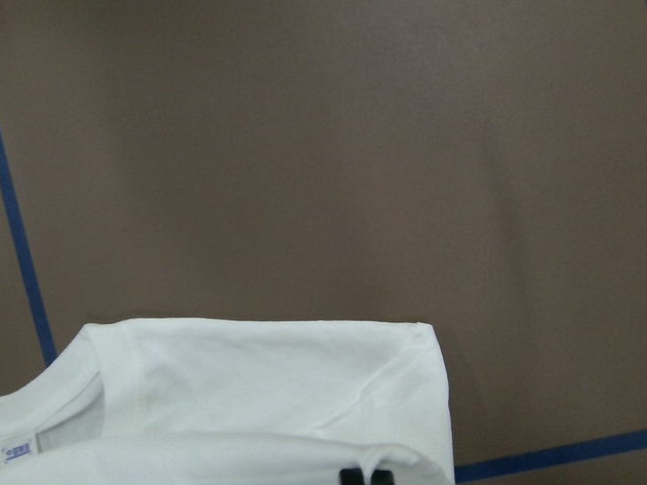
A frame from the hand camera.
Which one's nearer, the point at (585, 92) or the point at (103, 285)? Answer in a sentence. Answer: Of the point at (585, 92) and the point at (103, 285), the one in front from the camera's view is the point at (585, 92).
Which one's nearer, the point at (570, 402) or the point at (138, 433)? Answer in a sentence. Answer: Of the point at (570, 402) and the point at (138, 433), the one in front from the camera's view is the point at (570, 402).
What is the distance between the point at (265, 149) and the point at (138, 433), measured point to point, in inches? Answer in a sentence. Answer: The point at (265, 149) and the point at (138, 433) are 7.6 in apart.
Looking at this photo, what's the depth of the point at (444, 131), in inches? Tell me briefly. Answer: The point at (444, 131) is at a depth of 10.5 in.
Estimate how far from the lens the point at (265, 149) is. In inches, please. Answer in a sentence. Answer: The range from the camera to the point at (265, 149) is 11.1 in.
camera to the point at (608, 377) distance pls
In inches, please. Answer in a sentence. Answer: The photo places the point at (608, 377) at a depth of 9.9 in.
